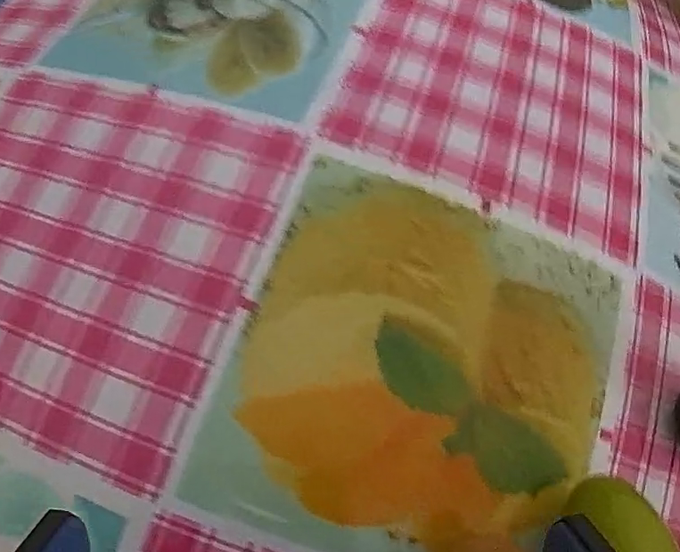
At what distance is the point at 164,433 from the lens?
13.7cm

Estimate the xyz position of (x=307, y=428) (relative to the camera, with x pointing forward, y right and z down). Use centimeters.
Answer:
(14.2, -0.9, 4.1)

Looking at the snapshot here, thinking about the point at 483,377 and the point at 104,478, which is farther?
the point at 483,377

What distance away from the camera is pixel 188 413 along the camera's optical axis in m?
0.140

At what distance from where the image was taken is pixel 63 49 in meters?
0.189

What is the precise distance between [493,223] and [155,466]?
126mm

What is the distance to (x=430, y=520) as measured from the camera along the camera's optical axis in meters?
0.135

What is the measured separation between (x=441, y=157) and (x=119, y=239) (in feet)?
0.353

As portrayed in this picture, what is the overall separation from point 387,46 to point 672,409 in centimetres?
16.8

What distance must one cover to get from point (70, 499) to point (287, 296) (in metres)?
0.084

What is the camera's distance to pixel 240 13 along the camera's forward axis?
0.202m

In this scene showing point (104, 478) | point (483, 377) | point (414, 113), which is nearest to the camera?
point (104, 478)

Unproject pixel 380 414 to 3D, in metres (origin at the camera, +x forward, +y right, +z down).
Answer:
(0.146, 0.011, 0.038)

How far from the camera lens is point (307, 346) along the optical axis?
0.496 ft

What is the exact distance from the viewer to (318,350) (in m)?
0.151

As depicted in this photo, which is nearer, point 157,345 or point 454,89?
point 157,345

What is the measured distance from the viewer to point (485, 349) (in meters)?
0.157

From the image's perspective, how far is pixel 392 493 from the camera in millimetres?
137

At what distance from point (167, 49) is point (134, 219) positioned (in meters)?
0.076

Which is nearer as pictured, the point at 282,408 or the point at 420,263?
the point at 282,408

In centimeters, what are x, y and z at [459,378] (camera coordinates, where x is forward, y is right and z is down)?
(15.2, 3.4, 2.9)

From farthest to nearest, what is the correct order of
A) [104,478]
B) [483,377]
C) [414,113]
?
1. [414,113]
2. [483,377]
3. [104,478]
